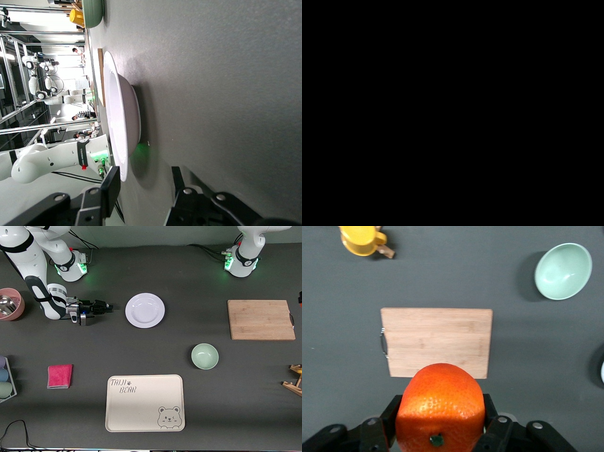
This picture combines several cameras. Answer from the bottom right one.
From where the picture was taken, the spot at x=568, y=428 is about 28.2 inches away.
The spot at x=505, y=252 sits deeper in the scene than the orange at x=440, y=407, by 15.0 inches.
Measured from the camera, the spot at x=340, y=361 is 24.7 inches away.
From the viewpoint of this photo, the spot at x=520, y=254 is 19.4 inches away.
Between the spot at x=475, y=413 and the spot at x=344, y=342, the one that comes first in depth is the spot at x=475, y=413.
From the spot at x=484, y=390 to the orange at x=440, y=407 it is 22.8 inches.
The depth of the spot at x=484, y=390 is 25.9 inches.
